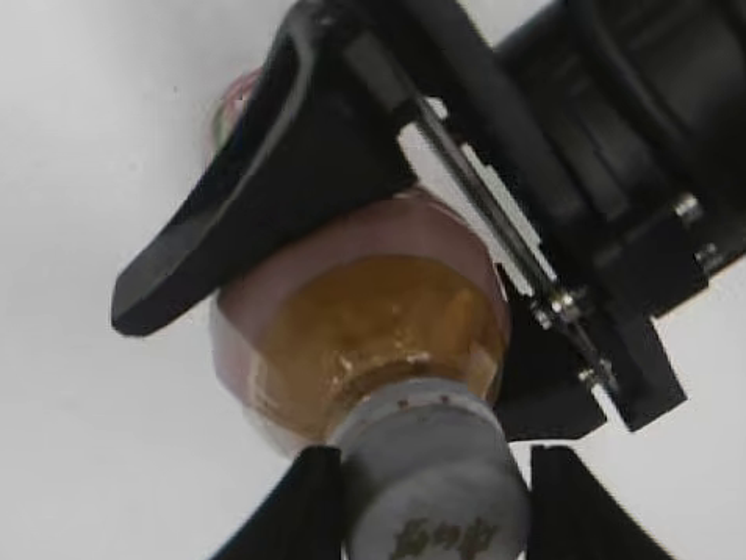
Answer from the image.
* **TCP correction for the ribbed white cap at [433, 506]:** 1 mm to the left, 11 mm up
* **depth at the ribbed white cap at [433, 506]:** 104 mm
